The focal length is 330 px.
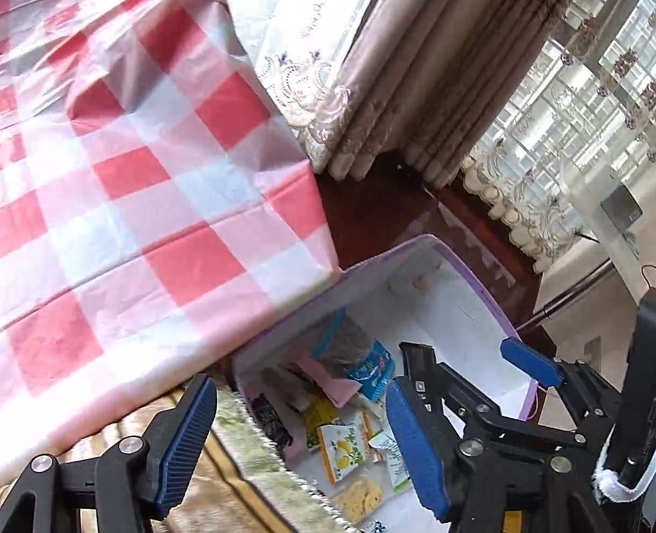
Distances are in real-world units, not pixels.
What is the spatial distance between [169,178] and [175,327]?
13.7 centimetres

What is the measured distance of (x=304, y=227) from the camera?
26.9 cm

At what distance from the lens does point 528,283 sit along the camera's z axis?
5.246 feet

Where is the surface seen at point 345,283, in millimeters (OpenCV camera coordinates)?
(17, 17, 321)

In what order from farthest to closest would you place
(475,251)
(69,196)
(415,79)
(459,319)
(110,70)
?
1. (475,251)
2. (415,79)
3. (459,319)
4. (110,70)
5. (69,196)

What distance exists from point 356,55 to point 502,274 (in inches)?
54.72

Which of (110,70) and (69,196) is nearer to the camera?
(69,196)

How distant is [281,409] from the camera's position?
302 mm

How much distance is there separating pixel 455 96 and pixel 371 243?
79.8 centimetres

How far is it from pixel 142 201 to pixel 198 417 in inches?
7.86

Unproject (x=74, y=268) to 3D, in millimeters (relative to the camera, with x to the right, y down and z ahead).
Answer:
(-169, -3, 173)

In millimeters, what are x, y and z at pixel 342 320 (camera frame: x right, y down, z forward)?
(17, 63, 385)

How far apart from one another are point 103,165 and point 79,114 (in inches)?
3.86

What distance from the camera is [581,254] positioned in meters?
1.23

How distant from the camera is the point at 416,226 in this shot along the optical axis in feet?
5.13

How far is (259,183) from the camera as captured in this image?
0.911ft

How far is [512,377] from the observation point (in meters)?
0.37

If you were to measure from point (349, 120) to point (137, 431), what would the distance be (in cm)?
109.6

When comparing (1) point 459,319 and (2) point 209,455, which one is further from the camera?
(1) point 459,319

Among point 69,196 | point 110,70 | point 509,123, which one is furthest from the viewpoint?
point 509,123

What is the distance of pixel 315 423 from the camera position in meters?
0.30

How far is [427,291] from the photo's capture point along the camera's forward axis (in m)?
0.44
